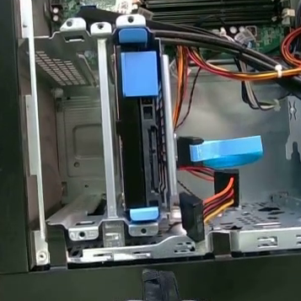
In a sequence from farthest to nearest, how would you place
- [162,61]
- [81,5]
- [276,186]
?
[276,186]
[81,5]
[162,61]

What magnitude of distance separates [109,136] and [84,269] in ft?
0.248

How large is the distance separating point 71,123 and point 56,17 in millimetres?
104

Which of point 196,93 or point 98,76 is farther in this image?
point 196,93

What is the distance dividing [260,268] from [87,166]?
0.692ft

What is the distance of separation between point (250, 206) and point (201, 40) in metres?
0.163

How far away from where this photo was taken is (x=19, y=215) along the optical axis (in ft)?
0.575

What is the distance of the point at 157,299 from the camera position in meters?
0.132

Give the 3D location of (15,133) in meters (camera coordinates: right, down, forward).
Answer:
(-0.072, -0.009, 0.176)

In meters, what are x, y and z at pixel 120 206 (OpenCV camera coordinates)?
(-0.018, 0.033, 0.200)

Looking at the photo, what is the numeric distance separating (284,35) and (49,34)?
0.771ft

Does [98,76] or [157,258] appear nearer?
[157,258]

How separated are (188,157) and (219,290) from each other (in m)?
0.077

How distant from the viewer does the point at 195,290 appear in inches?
7.07

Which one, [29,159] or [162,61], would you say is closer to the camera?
[29,159]

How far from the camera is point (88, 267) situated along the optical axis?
0.179m

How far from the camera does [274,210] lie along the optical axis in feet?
0.995

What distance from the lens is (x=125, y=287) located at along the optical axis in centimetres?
17.8

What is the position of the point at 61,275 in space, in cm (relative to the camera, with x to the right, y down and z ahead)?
(-4.8, 6.7, 17.6)

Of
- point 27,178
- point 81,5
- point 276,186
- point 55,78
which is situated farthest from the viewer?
point 276,186

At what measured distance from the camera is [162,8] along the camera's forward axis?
0.332m

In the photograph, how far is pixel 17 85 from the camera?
0.582 feet

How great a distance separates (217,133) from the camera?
13.97 inches
